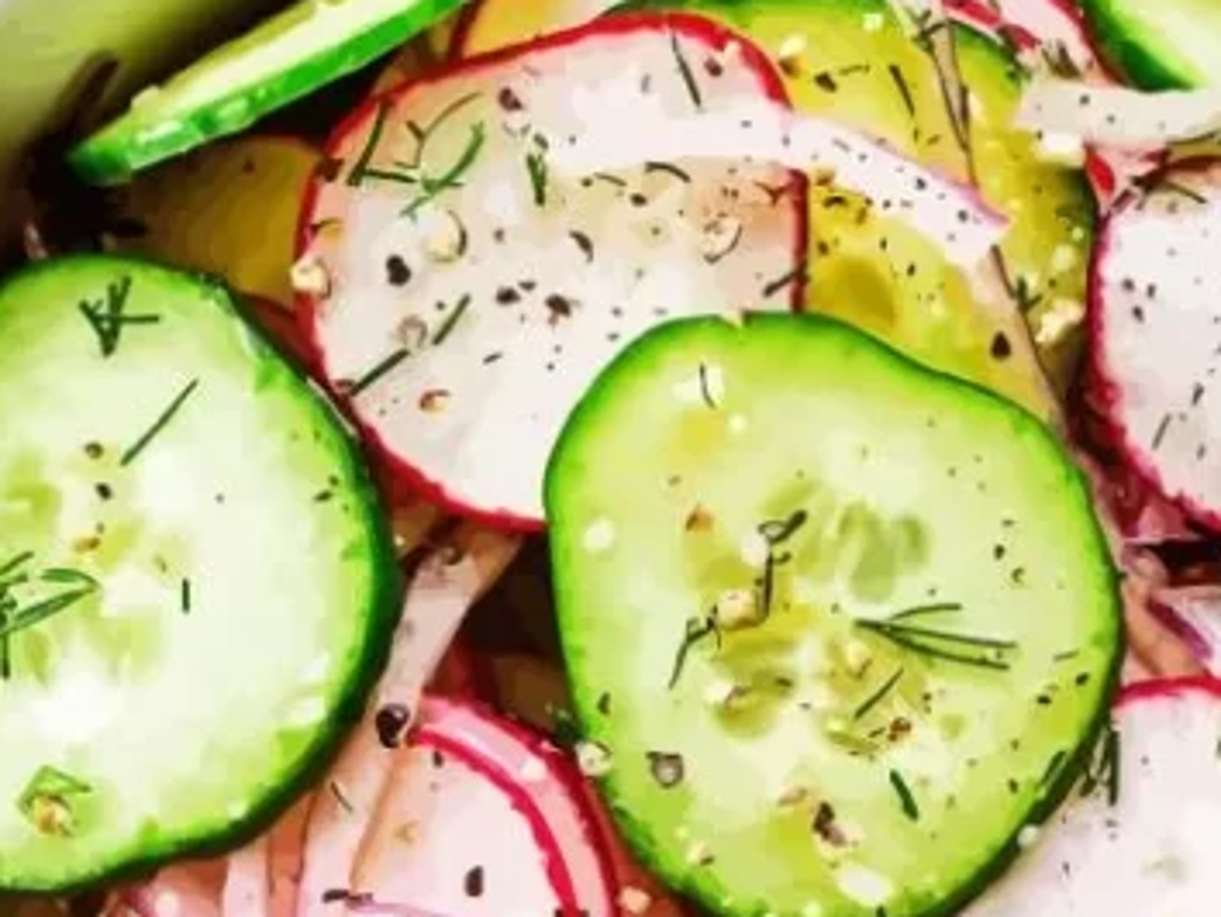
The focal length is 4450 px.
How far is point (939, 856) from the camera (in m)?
0.306
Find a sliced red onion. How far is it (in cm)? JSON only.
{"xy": [346, 842], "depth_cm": 31.7}
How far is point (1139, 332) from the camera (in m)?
0.310
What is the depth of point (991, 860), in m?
0.305
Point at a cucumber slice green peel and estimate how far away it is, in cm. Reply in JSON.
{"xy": [98, 587], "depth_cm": 31.6}
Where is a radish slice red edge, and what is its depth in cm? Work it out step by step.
Pixel: (519, 225)
Opposite edges: (346, 405), (757, 49)
Span in the image = √((757 − 346)² + (405 − 49)²) = 544 px
True span ≈ 3.9 cm
Distance = focal length × true span / span in the image = 4450 × 3.9 / 544 = 31.9 cm
